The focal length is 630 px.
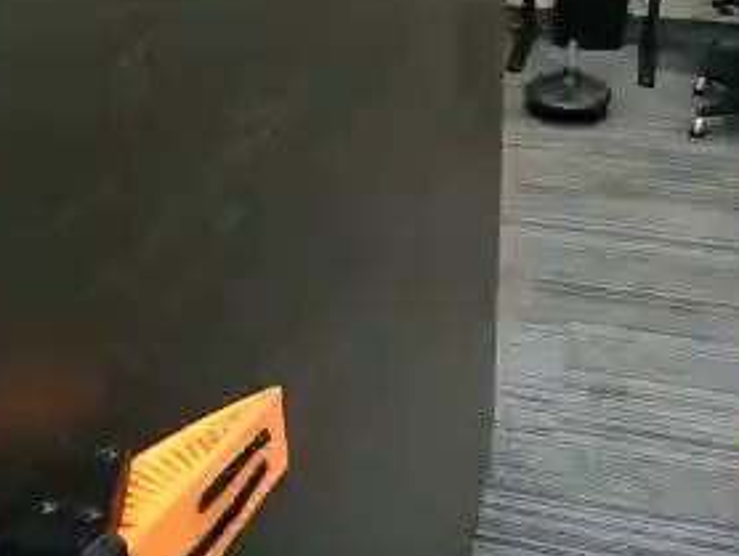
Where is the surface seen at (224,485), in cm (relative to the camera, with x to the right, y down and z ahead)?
(-3.6, 5.3, 17.3)

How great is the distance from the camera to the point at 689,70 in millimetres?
2543

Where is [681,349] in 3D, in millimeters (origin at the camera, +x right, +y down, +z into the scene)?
(703, 164, 1330)

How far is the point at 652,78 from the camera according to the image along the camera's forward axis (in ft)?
8.154

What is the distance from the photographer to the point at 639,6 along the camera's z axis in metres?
2.795

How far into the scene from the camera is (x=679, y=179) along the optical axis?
187.3 centimetres

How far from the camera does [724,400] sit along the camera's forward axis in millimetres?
1208

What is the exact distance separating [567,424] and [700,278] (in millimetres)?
615

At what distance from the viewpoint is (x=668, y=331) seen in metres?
1.380

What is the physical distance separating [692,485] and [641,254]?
2.334ft

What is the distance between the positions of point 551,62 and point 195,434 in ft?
9.404

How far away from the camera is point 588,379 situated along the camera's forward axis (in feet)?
4.276

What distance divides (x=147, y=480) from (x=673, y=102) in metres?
2.599

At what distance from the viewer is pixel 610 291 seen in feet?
4.957

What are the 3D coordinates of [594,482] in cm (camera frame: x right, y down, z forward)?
(41.2, 38.0, 111.9)

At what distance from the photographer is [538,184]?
6.303 feet
